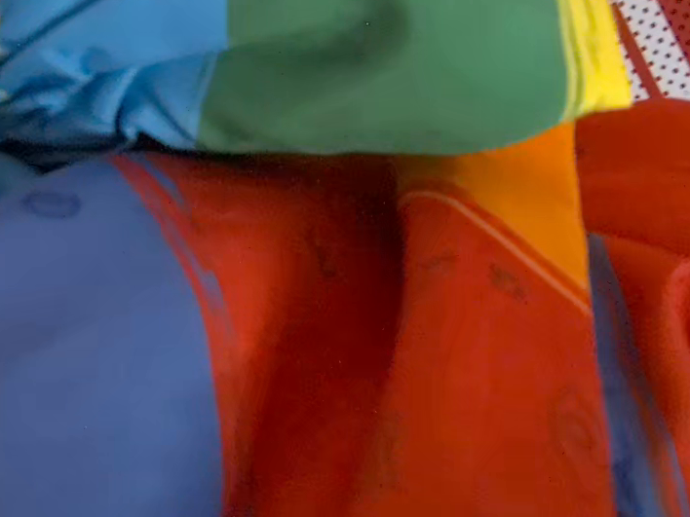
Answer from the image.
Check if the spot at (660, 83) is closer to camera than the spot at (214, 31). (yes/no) No
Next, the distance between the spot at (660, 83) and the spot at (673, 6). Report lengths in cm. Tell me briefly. The straight-line distance between the spot at (660, 83) and the spot at (673, 6) is 4.5 centimeters.
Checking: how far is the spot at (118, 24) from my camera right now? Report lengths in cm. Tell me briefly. The camera sees the spot at (118, 24) at a depth of 7.7 centimeters.
